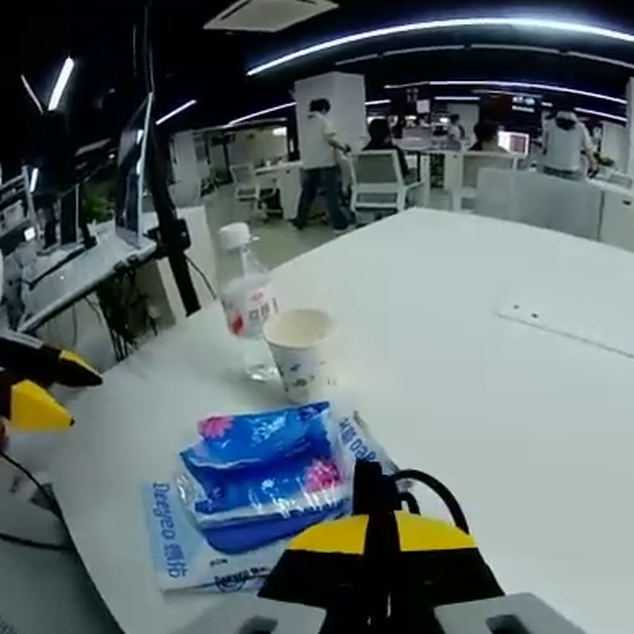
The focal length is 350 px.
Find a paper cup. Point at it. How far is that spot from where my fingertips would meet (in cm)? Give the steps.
Where the fingertips would meet: at (399, 501), depth ≈ 12.8 cm
Paper cup: at (299, 334), depth ≈ 33.4 cm
Ahead = object depth − fingertip depth = 33.4 − 12.8 = 20.6 cm
Right of the fingertips ≈ -8.1 cm
Down from the fingertips ≈ -8.1 cm
Total distance = √(ahead² + right² + down²) = √(20.6² + (-8.1)² + (-8.1)²) = 23.6 cm
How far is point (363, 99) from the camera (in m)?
4.090
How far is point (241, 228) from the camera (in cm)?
30.6
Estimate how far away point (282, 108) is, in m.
4.267
